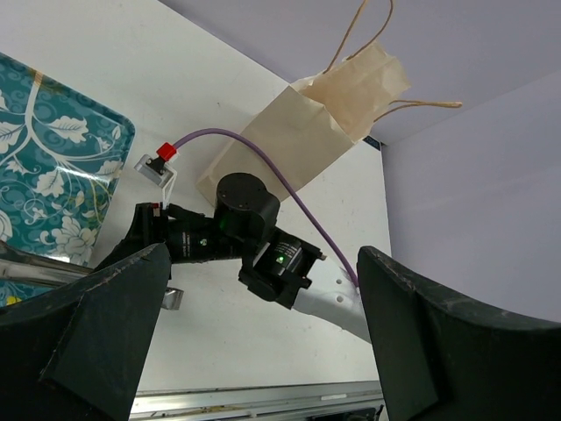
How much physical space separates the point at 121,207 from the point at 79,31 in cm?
30.2

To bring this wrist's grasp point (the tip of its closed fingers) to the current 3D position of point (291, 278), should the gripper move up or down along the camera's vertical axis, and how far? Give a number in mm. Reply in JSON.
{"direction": "down", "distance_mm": 58}

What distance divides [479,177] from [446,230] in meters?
0.159

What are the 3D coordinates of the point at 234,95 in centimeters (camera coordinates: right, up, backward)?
(-8.5, 25.6, -74.2)

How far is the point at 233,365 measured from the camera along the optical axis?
0.579 m

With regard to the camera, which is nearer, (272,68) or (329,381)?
(329,381)

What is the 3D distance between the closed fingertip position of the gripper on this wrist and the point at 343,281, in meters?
0.282

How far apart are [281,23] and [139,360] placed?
0.775 meters

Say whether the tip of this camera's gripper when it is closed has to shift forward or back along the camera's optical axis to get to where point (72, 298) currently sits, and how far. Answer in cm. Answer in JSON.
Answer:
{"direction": "back", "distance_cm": 6.3}

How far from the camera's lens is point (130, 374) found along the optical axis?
112 millimetres

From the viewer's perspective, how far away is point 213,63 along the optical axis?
72.8cm

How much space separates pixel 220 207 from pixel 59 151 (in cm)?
28.2

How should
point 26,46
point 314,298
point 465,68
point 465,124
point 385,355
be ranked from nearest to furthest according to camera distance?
point 385,355 < point 314,298 < point 26,46 < point 465,68 < point 465,124

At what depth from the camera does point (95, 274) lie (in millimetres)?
107

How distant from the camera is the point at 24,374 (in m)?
0.066

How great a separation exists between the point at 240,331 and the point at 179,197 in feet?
0.846

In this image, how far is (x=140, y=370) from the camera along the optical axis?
4.81 inches

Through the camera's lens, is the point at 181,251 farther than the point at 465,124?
No

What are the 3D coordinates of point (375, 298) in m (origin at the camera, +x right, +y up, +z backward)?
(0.036, -0.030, -0.121)

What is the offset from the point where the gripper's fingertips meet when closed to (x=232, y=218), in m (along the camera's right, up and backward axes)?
(-0.040, 0.011, -0.233)

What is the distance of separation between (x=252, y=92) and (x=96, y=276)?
2.427ft

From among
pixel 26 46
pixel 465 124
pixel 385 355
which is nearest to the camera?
pixel 385 355

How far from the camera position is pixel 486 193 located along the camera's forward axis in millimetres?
868

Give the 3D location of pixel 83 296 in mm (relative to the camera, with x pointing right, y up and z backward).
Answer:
(-49, -21, -88)

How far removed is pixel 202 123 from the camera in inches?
26.28

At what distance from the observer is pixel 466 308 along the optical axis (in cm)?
7.9
